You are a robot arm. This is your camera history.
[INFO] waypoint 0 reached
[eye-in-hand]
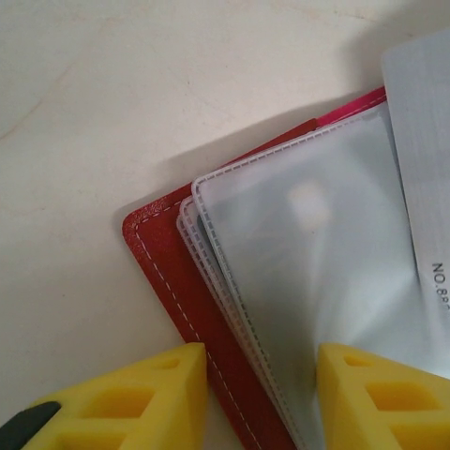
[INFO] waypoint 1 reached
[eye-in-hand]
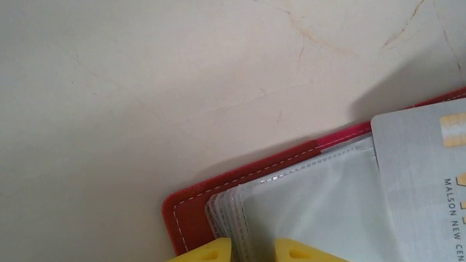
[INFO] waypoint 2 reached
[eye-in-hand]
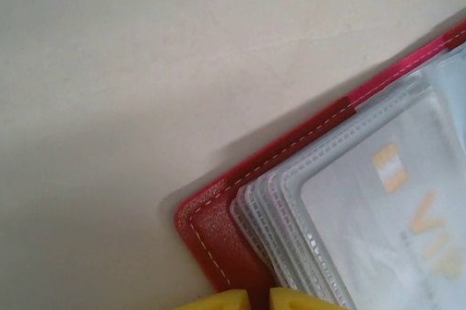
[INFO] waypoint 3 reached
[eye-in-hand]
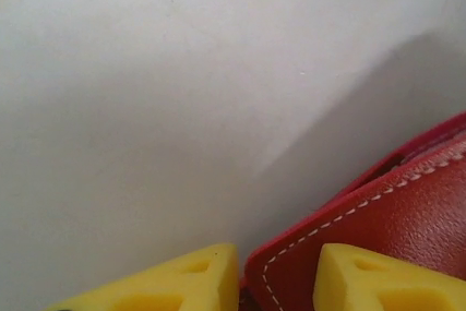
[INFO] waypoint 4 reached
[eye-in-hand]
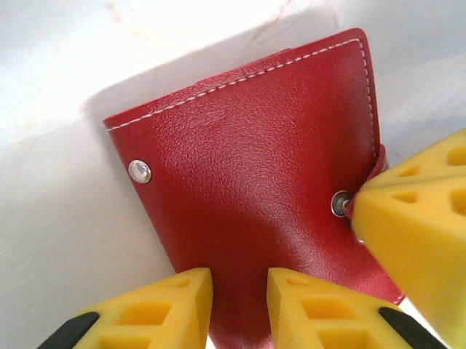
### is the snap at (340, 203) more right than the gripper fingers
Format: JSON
{"estimate": true}

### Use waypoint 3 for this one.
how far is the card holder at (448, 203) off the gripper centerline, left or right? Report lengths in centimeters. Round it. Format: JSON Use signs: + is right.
{"right_cm": 3}

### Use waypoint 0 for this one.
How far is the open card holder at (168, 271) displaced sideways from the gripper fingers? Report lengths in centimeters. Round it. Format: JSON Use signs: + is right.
{"right_cm": -2}

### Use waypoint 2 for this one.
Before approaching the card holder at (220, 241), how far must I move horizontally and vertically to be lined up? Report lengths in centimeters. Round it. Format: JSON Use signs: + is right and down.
{"right_cm": -1, "down_cm": -2}

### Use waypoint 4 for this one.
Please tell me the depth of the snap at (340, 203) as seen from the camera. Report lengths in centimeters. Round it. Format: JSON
{"estimate_cm": 10}

